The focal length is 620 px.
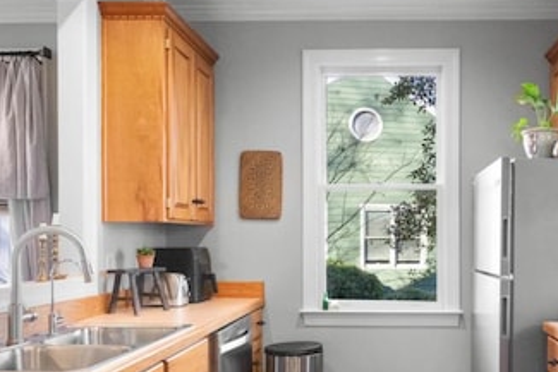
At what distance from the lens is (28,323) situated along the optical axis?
8.09ft

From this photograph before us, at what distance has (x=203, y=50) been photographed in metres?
3.65

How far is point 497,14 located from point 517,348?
2.07 meters

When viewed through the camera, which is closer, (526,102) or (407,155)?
(526,102)

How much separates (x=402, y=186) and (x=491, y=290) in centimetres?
114

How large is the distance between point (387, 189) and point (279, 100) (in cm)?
85

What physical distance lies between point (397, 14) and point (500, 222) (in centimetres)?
163

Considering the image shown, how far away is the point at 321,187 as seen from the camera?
3.81 metres

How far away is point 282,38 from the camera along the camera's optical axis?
3.90m

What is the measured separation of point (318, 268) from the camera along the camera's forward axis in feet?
12.3

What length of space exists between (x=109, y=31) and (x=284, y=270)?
1.57 meters

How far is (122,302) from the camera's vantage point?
3207 millimetres

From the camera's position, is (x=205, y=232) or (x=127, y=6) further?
(x=205, y=232)

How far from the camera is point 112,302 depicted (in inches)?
118

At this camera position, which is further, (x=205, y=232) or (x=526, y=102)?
(x=205, y=232)

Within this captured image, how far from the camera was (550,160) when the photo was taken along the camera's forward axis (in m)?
2.50

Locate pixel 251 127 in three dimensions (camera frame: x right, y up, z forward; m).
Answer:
(-0.15, 0.34, 3.88)

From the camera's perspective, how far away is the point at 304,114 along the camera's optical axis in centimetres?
382

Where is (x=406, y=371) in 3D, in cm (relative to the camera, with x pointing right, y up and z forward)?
(76, -112, 357)

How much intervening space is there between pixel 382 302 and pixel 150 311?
142 cm

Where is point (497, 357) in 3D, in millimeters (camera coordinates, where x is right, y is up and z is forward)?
(967, -761, 2581)
